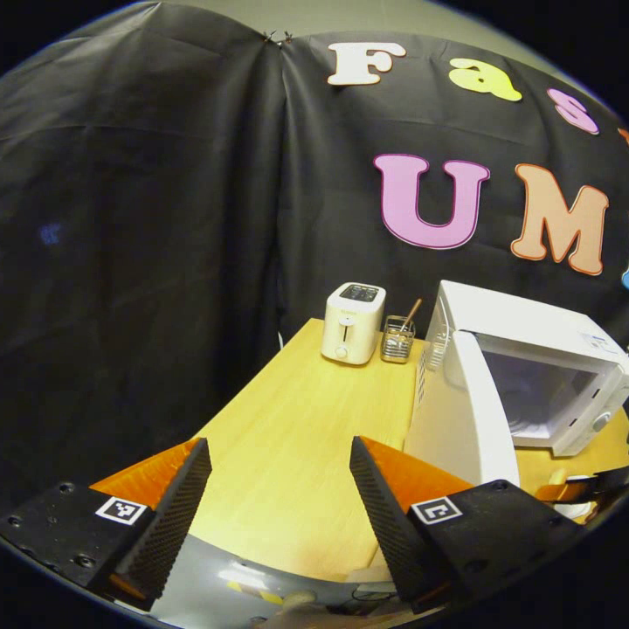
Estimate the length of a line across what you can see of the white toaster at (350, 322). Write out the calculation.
Physical span ≈ 12.6 cm
Edges: (324, 318), (378, 328)
Span in pixels = √((378 - 324)² + (328 - 318)²) = 55 px
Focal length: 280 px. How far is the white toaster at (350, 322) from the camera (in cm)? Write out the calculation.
Distance = focal length × physical span / span in pixels = 280 × 12.6 / 55 = 64.1 cm
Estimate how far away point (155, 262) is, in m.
0.477
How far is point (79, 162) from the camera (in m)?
0.282
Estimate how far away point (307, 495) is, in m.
0.317
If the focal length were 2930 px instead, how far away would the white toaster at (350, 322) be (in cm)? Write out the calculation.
Distance = focal length × physical span / span in pixels = 2930 × 12.6 / 55 = 671.2 cm
